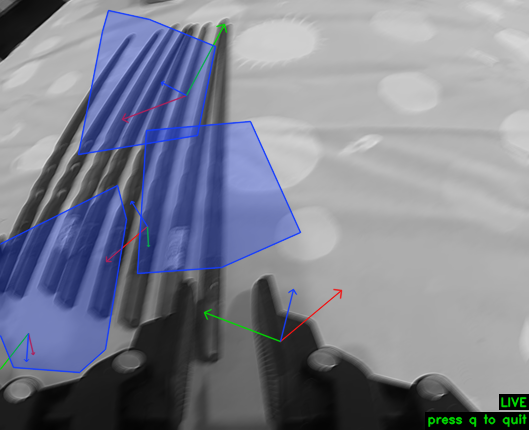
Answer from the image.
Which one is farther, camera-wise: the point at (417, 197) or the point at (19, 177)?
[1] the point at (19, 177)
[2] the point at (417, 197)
[1]

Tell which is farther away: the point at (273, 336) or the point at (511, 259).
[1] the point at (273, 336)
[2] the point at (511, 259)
[2]

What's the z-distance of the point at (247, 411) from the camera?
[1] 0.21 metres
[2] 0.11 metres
[2]

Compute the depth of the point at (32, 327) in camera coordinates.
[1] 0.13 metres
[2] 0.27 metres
[1]

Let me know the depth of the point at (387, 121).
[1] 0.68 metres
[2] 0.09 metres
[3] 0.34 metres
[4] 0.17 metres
[4]

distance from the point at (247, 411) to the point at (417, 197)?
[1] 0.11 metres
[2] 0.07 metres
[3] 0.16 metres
[1]

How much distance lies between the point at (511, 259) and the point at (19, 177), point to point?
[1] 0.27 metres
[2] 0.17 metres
[1]

